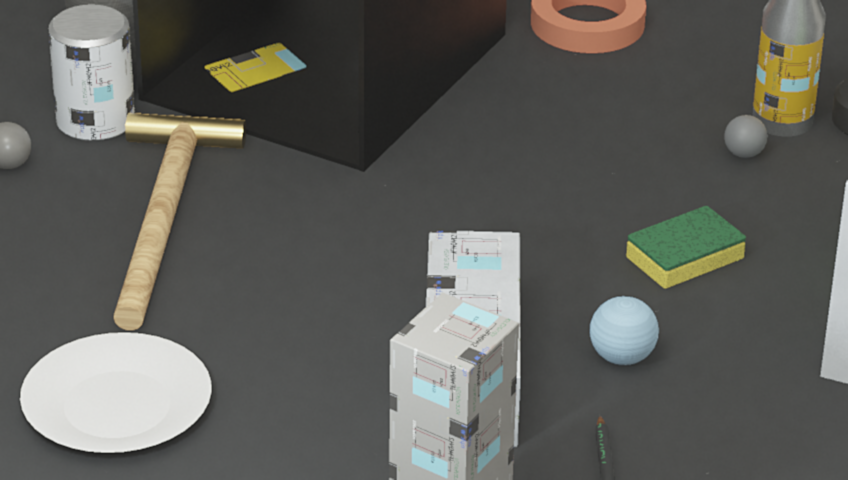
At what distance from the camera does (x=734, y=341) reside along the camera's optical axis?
2.138 metres

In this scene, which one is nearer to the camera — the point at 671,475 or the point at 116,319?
the point at 671,475

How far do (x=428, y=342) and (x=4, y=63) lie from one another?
84.6cm

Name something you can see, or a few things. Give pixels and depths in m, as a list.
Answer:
- sponge [685, 246]: 2.207 m

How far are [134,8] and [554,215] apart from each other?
17.58 inches

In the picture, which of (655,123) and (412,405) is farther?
(655,123)

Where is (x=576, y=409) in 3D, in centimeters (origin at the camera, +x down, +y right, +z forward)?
(13.8, 12.5, 206.1)

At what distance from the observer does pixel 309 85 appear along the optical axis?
2452mm

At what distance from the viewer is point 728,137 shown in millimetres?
2352

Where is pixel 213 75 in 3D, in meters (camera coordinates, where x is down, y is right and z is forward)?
(-0.161, -0.205, 2.463)

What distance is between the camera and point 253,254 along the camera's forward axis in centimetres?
223.2

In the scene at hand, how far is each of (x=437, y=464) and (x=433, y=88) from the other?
2.186ft

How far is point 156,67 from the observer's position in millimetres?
2438

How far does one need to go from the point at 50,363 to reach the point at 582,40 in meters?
0.704

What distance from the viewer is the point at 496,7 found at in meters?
2.505

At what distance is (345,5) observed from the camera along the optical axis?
8.460 feet

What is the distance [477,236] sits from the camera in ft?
7.004

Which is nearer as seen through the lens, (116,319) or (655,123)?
(116,319)
